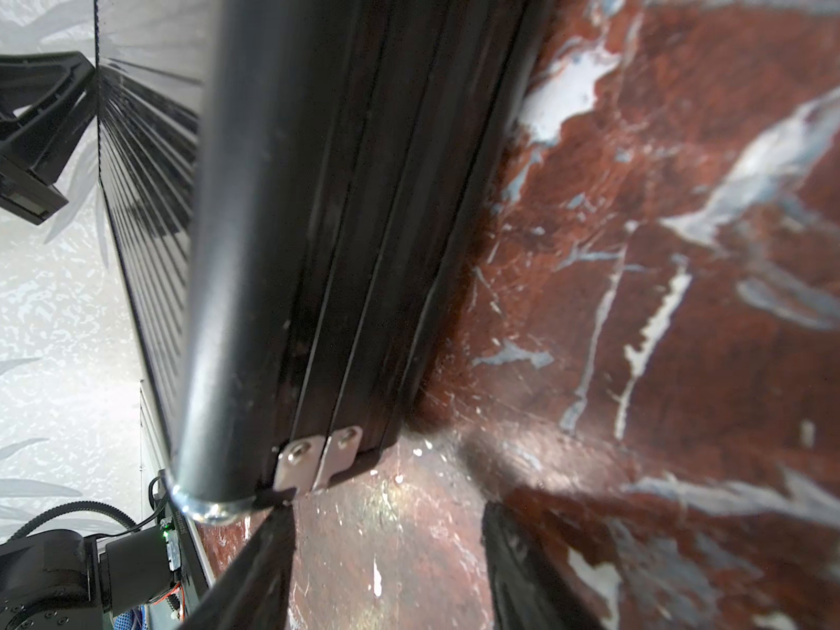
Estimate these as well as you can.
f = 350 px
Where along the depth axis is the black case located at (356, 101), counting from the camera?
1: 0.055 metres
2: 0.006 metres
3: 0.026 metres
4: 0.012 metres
1
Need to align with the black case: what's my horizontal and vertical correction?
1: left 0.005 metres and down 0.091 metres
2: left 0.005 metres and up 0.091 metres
2
